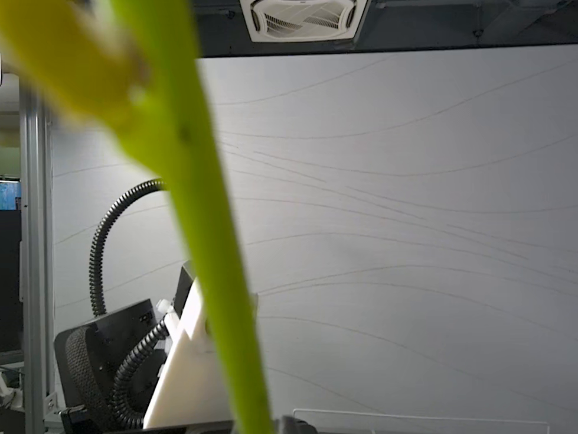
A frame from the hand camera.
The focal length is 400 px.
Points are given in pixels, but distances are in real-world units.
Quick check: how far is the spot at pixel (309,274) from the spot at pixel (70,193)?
404 millimetres
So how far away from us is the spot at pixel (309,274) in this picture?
629 millimetres
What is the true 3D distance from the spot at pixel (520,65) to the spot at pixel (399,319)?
397 millimetres
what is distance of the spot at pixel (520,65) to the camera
625 millimetres
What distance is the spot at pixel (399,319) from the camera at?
630 millimetres
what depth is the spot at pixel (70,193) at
616 millimetres
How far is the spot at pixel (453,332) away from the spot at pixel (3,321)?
804 millimetres
